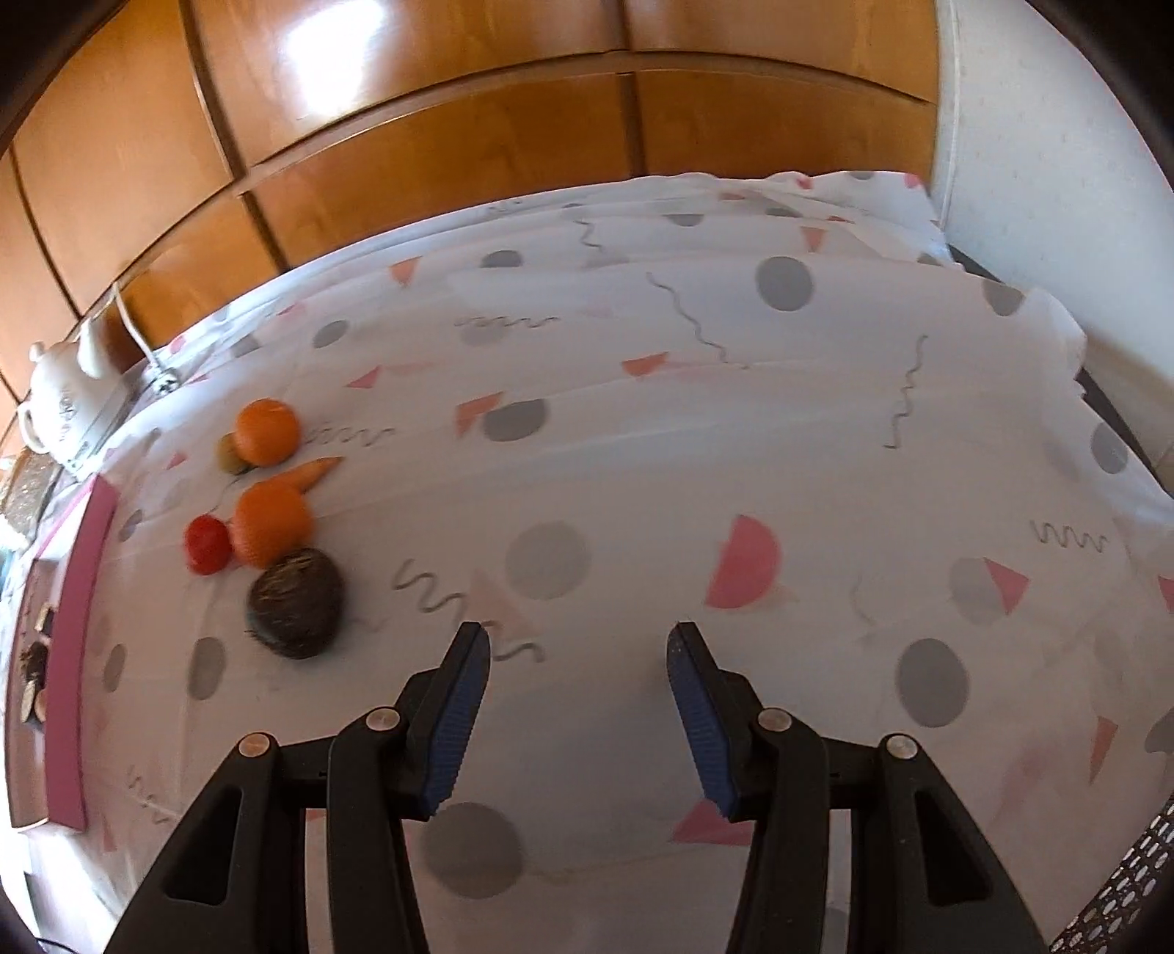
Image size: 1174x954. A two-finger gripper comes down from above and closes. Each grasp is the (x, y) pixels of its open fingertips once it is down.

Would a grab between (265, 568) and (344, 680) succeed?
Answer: No

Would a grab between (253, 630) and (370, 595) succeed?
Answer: Yes

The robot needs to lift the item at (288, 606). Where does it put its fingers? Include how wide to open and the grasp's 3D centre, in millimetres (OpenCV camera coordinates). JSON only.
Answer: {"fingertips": [[264, 677], [350, 542]], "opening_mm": 65, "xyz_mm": [-103, 37, 147]}

